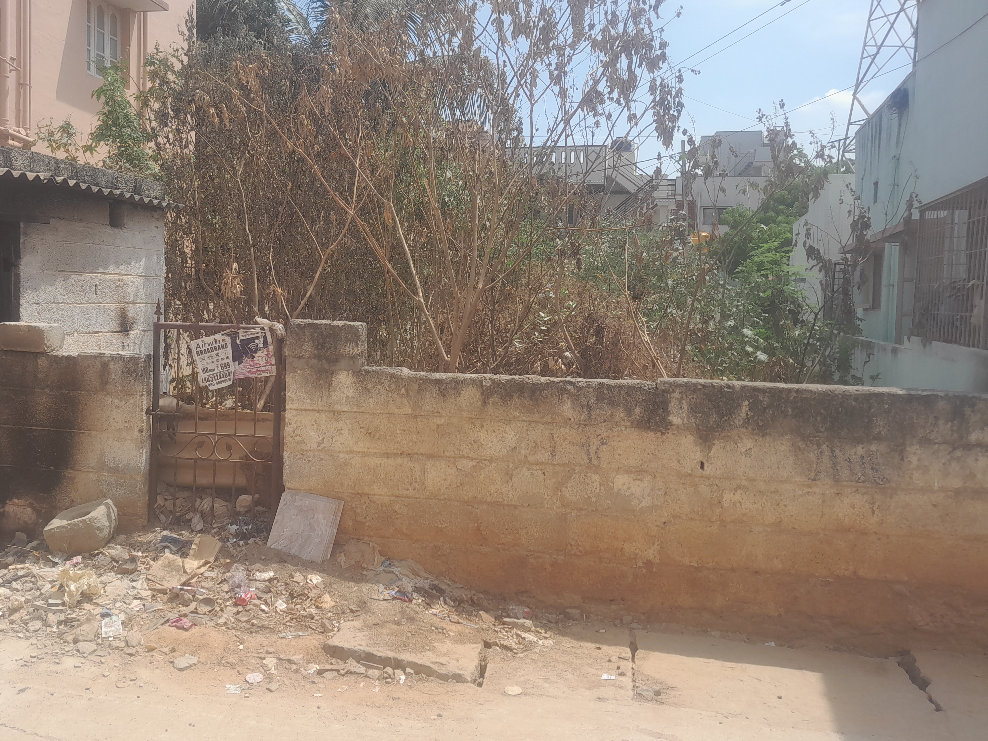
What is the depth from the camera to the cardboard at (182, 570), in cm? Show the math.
Edge pixels: (147, 578), (209, 561)
Real span across the line of sight: about 31.8 cm
Span in the image = sqrt((209 - 147)^2 + (578 - 561)^2) = 64 px
Focal length: about 910 px
Depth = focal length * real span / span in the image = 910 * 31.8 / 64 = 452.2 cm
